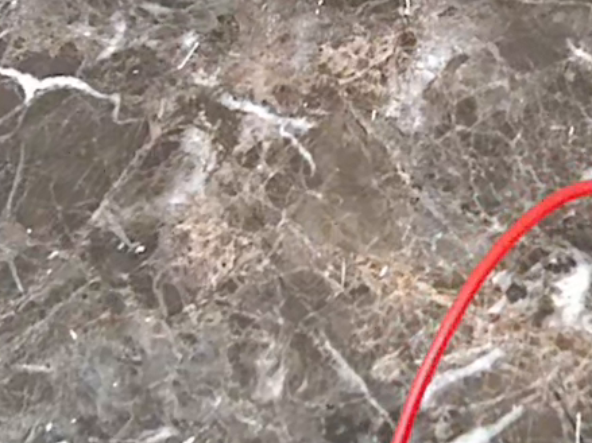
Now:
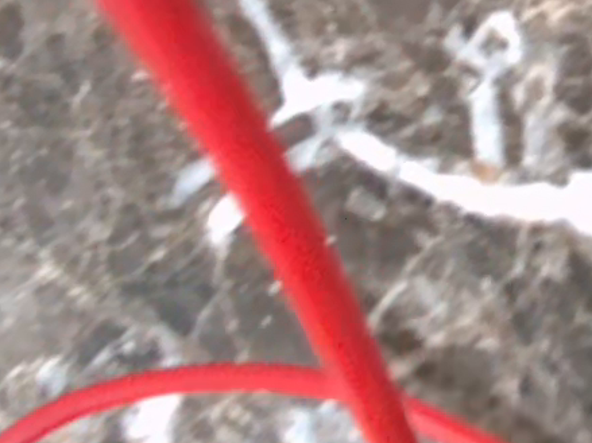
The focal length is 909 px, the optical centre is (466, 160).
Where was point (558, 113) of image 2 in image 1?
out of view
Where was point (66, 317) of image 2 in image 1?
[510, 249]
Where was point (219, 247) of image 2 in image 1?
out of view
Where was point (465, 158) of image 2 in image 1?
out of view
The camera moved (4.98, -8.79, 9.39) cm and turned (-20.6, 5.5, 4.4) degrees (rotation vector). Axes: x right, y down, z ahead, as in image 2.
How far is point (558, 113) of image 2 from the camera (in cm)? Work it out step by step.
In image 1: out of view, so can't triangulate
Depth by eye: about 12.2 cm
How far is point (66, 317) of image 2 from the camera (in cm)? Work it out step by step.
In image 1: (510, 249)
Lens distortion: small, but non-square pixels can throw off triangulation
Depth by eye: about 14.3 cm
